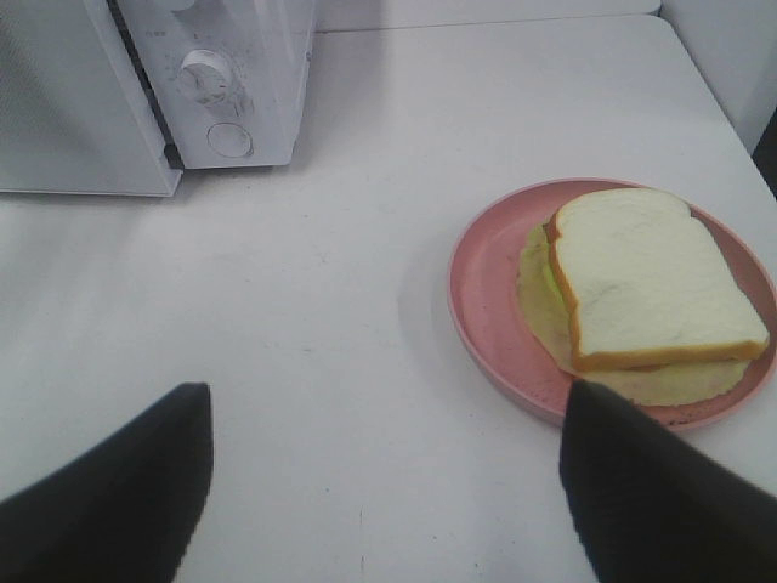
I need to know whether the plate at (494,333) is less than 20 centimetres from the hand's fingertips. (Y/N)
N
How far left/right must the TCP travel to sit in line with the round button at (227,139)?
Left by 12.3 centimetres
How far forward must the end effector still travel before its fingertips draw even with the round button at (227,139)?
40.4 centimetres
